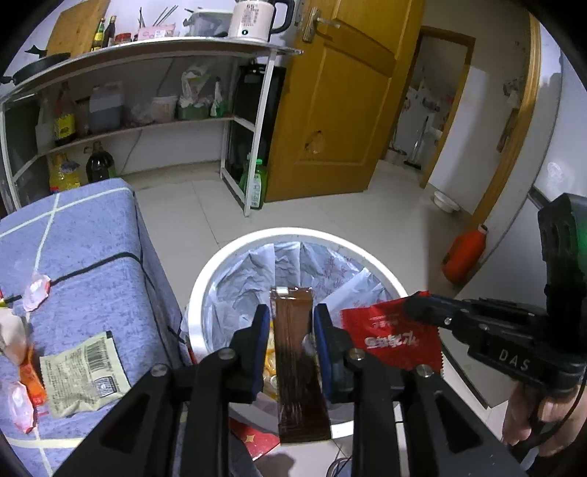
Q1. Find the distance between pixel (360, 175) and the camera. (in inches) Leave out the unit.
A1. 52.9

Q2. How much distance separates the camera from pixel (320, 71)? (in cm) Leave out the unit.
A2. 73.0

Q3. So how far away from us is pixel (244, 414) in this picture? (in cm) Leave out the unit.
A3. 12.7

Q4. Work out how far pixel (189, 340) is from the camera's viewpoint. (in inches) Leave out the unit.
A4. 6.3

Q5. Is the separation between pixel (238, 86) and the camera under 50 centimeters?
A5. No

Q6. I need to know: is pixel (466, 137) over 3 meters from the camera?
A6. No

